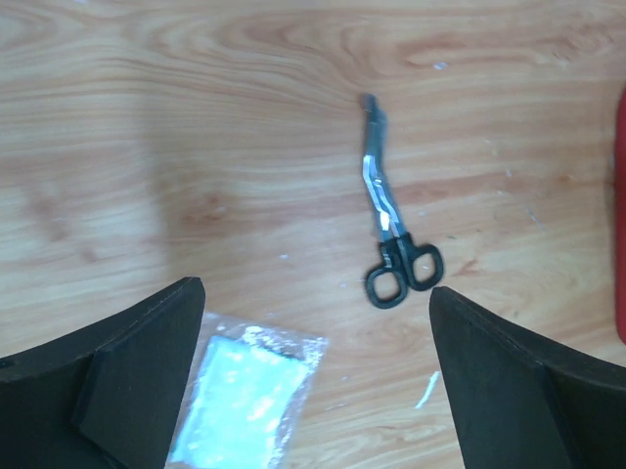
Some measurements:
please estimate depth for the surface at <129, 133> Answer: 24.2 centimeters.
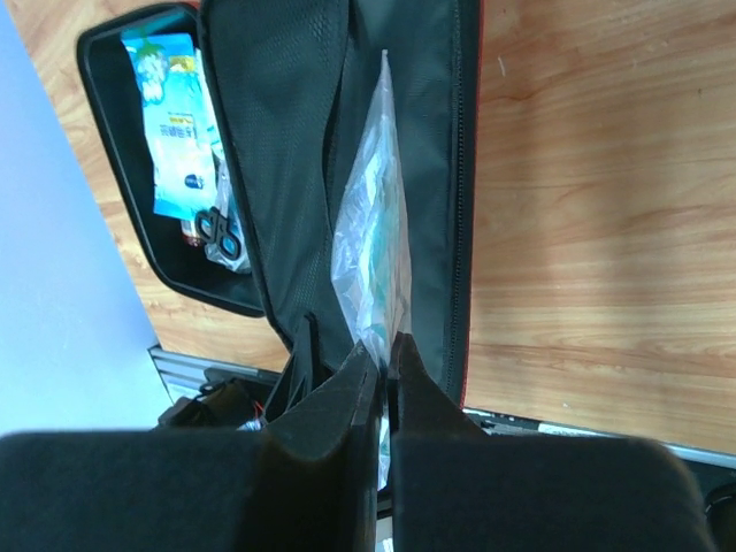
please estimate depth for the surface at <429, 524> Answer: 3.0 centimeters.
